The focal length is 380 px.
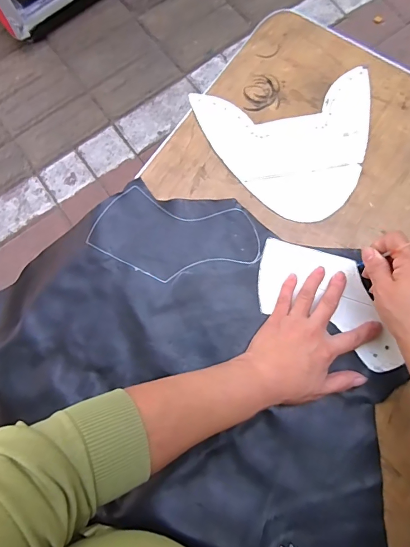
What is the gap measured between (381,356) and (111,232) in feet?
1.078

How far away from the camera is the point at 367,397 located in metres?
0.401

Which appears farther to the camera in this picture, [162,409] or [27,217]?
[27,217]

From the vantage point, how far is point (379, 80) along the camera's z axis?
0.499 meters

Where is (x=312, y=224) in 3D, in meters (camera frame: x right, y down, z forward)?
(0.127, -0.058, 0.454)

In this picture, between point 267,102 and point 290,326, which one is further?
point 267,102

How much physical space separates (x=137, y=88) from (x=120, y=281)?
0.898 m

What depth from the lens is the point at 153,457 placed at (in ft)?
0.963

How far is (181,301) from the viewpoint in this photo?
0.428 metres

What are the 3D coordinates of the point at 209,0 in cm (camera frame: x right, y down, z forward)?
(1.5, -85.6, 120.7)

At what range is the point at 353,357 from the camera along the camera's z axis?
1.346 feet

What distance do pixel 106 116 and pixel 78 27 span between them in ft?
1.077

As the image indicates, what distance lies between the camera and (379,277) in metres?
0.365

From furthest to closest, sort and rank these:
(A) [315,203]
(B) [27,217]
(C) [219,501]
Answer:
(B) [27,217]
(A) [315,203]
(C) [219,501]

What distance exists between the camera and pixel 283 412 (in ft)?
1.299

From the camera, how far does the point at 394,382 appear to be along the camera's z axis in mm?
402

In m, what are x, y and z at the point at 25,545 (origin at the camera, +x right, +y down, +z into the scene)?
(-0.098, 0.149, 0.211)

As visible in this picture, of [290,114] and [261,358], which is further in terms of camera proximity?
[290,114]

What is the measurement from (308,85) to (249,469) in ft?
1.515

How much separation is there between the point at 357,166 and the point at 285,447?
334 millimetres

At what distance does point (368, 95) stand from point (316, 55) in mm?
88

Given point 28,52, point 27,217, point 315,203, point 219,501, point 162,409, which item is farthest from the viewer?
point 28,52

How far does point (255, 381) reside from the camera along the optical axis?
1.161 feet
